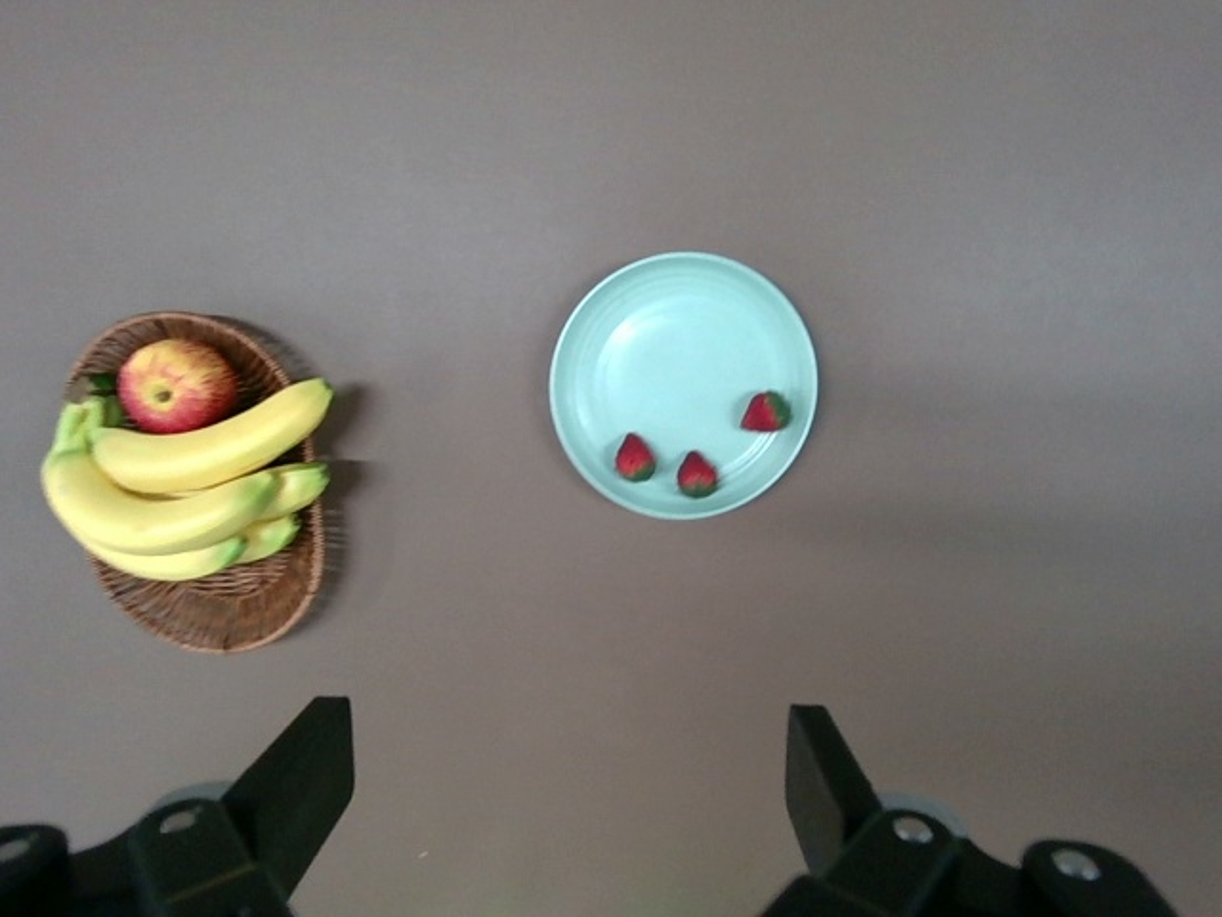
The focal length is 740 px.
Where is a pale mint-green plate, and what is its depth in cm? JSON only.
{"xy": [669, 348], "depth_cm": 56.6}
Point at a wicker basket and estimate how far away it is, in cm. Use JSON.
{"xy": [243, 606], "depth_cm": 62.4}
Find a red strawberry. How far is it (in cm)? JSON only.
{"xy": [634, 459], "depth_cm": 56.7}
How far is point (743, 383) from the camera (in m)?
0.567
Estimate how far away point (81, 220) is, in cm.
58.0
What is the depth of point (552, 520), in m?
0.606
